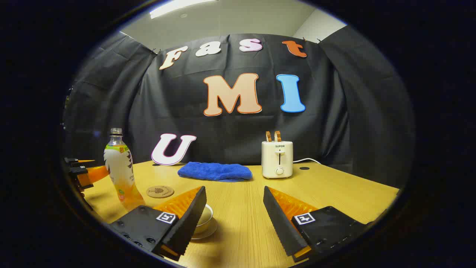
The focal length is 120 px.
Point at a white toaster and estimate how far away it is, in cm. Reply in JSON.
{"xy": [277, 158], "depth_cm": 44.1}
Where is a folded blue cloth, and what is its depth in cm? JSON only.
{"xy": [215, 171], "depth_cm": 49.8}
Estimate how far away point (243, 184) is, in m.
0.422
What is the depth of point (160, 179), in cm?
40.4
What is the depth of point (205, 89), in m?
0.781
